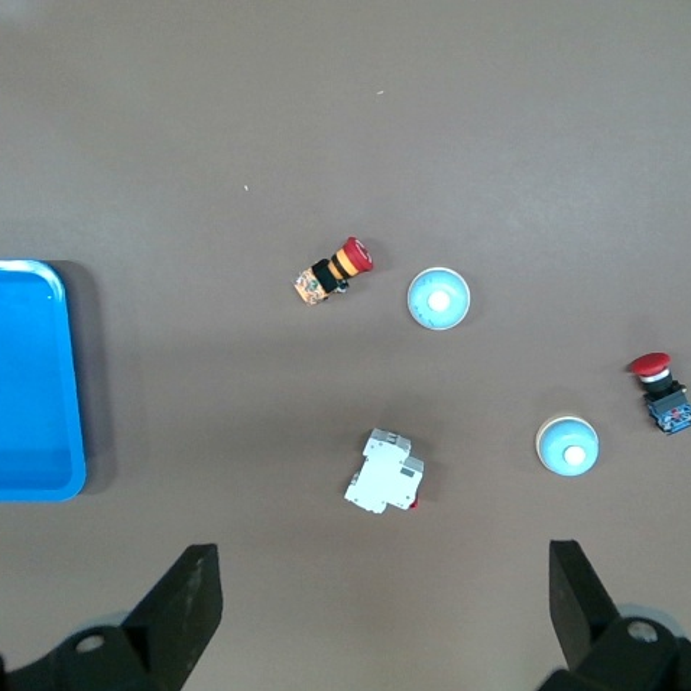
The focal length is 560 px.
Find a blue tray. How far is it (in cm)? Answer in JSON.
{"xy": [18, 415], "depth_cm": 62.6}
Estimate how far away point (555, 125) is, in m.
0.55
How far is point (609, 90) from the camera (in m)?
0.54
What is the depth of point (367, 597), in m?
0.64
